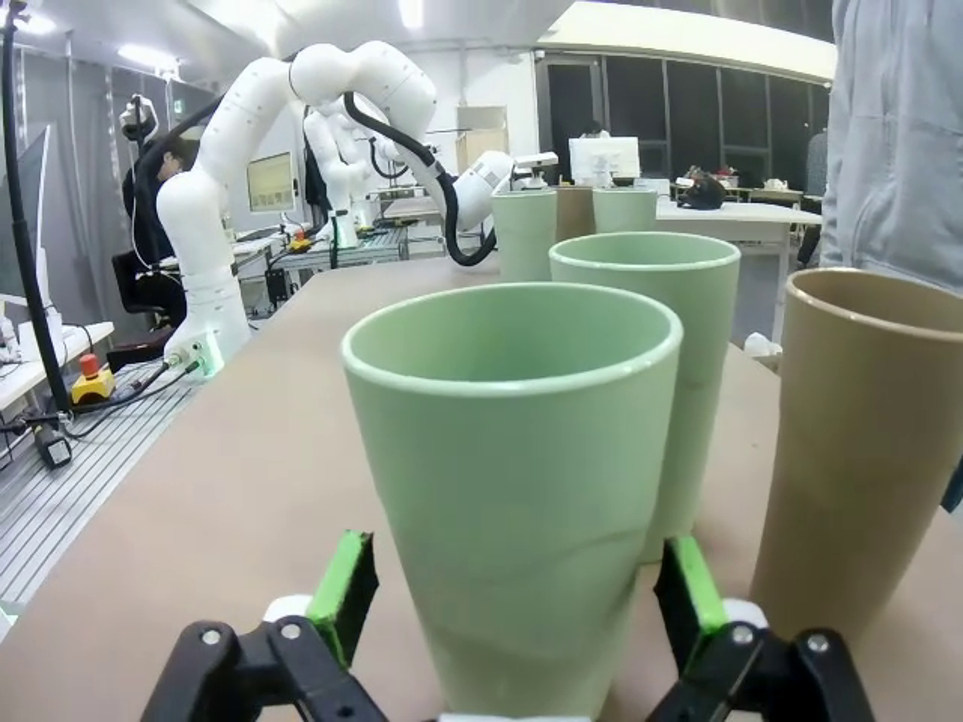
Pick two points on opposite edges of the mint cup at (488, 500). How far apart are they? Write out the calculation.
Actual span ≈ 7.0 cm
Edge pixels: (381, 500), (655, 500)
Span in pixels = 655 - 381 = 274 px
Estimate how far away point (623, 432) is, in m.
0.112
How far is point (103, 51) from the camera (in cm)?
323.1
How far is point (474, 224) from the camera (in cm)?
102.4
